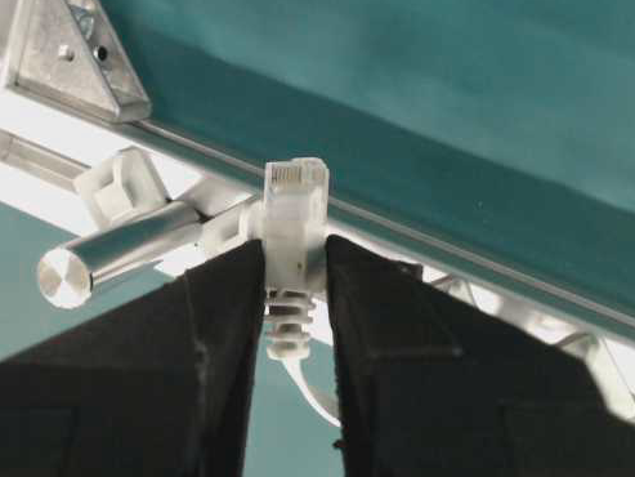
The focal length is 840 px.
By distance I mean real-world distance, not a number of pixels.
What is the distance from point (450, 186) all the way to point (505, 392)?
5.39 inches

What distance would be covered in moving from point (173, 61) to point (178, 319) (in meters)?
0.144

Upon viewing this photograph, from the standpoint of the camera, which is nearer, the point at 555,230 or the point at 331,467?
the point at 555,230

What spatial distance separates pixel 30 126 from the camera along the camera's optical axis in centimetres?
21.1

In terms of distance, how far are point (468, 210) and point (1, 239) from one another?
0.144m

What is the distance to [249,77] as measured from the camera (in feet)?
0.735

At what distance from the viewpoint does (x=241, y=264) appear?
0.132 m

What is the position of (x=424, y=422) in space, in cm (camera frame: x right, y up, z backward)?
(1.0, -1.7, -7.7)

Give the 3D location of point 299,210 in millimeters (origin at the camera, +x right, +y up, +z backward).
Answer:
(-3, 5, -156)

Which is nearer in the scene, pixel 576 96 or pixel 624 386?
pixel 624 386

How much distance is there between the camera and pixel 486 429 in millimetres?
76

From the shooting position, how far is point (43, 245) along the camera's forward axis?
10.04 inches

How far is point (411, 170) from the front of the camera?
0.217 meters

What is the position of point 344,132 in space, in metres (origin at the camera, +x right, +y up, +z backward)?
(0.007, 0.028, -0.220)

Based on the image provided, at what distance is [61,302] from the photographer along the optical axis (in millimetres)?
156

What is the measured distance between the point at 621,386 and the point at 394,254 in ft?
0.183

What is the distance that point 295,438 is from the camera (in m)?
0.242

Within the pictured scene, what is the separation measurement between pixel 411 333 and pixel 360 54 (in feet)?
0.433

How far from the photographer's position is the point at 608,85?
0.200 meters

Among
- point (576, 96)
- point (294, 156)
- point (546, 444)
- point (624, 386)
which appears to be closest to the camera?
point (546, 444)

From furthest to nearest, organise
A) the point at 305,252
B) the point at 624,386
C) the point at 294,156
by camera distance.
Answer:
the point at 294,156 > the point at 624,386 > the point at 305,252

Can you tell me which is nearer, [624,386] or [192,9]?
[624,386]
